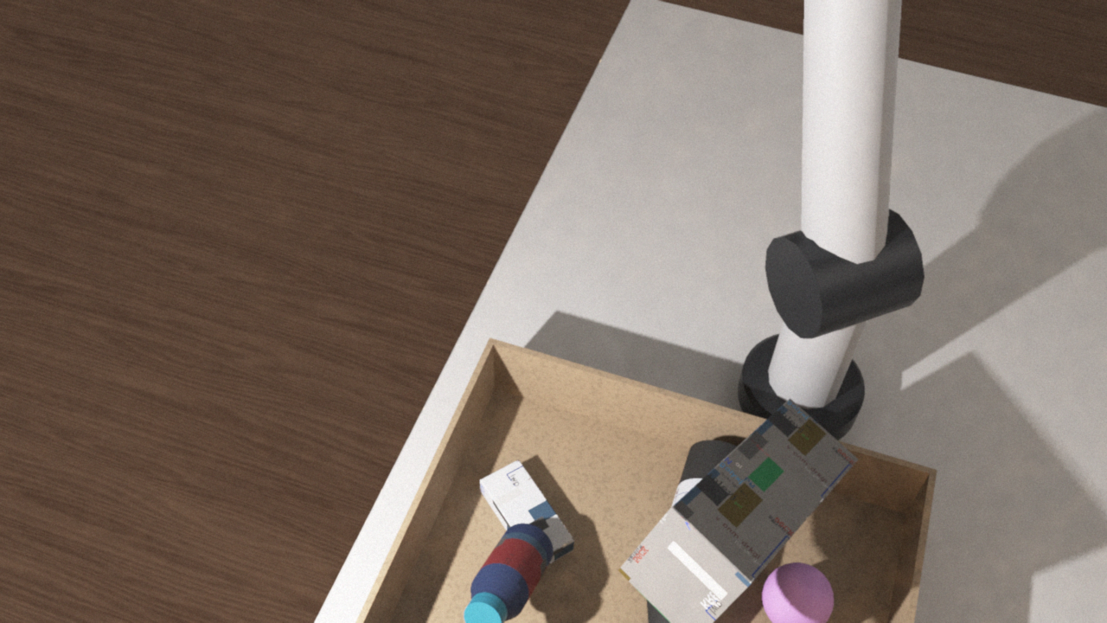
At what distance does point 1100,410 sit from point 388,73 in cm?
190.4

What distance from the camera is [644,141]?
4.186 ft

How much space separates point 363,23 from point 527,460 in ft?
6.39

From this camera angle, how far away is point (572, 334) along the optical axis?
110.7 centimetres

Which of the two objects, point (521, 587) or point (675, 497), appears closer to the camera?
point (521, 587)

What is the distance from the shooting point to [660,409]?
997 mm

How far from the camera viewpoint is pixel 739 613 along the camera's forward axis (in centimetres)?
93.3

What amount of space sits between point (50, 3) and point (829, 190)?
2464 mm

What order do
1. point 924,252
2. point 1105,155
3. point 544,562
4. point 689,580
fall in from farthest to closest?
point 1105,155 → point 924,252 → point 544,562 → point 689,580

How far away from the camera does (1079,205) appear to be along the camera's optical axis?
48.52 inches

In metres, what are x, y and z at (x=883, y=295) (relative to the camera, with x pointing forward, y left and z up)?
(0.887, -0.261, 0.013)

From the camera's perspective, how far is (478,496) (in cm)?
99.3

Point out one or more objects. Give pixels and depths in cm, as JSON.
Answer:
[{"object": "ball", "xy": [797, 594], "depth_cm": 88.6}]

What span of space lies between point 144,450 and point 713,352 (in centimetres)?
126.9

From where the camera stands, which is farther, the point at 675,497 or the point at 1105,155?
the point at 1105,155

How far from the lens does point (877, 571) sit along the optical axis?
959mm

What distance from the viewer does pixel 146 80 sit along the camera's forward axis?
8.464ft

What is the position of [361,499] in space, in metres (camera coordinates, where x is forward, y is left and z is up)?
(1.941, 0.331, -0.325)
